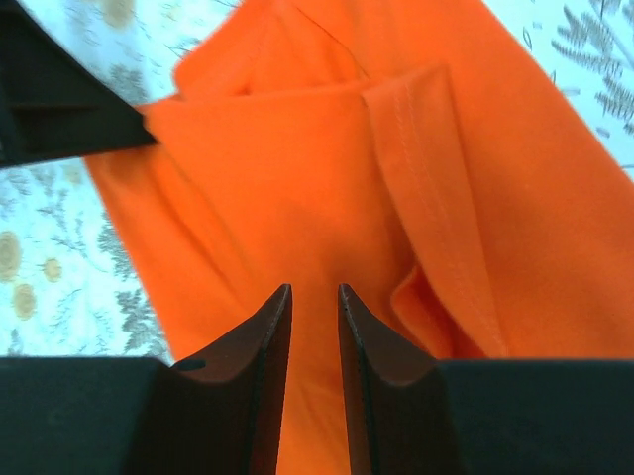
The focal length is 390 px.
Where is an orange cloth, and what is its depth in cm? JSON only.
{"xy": [377, 145], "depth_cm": 15.4}
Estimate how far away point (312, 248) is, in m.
0.17
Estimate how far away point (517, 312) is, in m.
0.15
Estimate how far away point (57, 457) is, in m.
0.03
